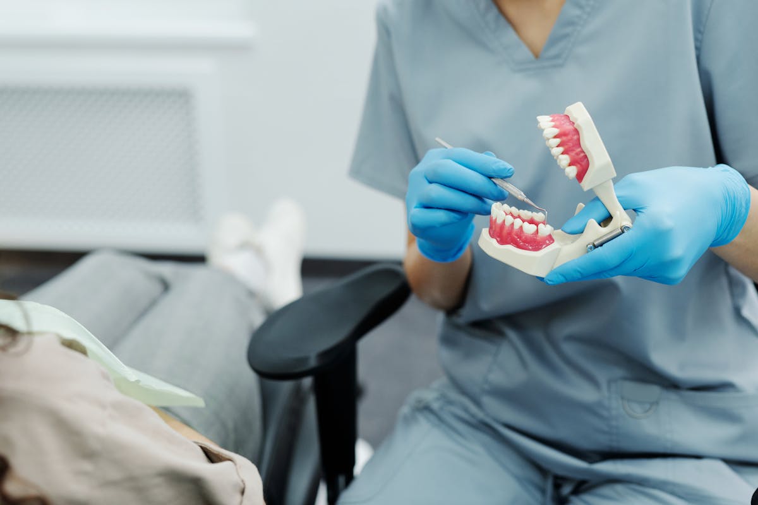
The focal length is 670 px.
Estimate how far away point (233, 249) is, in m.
1.447
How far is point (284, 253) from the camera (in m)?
1.537
